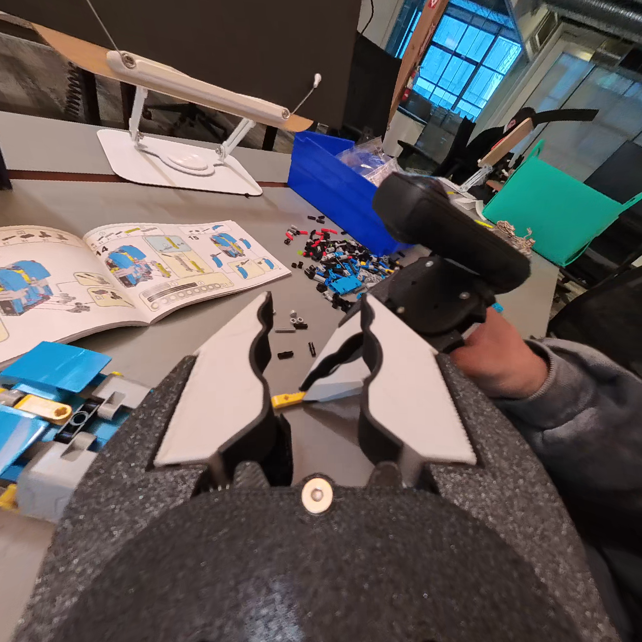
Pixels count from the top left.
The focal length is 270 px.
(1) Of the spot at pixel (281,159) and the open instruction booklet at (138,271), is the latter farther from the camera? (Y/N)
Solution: N.
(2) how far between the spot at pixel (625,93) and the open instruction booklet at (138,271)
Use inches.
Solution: Estimated: 298.9 inches.
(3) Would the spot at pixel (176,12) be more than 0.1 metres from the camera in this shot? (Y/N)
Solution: Y.
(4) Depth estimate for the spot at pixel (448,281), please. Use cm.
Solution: That's 19.1 centimetres.
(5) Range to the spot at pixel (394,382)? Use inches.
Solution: Roughly 3.2 inches from the viewpoint.
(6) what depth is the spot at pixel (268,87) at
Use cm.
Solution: 37.5 centimetres, roughly.
